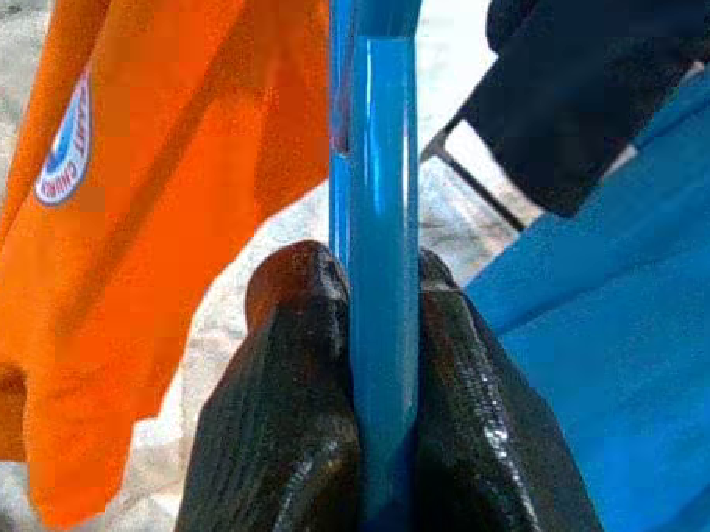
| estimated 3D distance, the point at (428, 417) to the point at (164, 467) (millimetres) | 767 |
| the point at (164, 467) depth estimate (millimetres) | 755 |
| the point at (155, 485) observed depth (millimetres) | 741 |
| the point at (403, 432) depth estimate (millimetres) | 62 |
